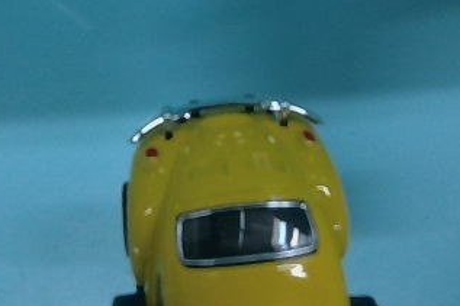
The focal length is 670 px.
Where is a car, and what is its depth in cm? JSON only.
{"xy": [238, 222], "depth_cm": 12.5}
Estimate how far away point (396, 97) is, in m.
0.199
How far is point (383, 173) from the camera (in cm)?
20.5
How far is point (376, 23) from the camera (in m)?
0.195
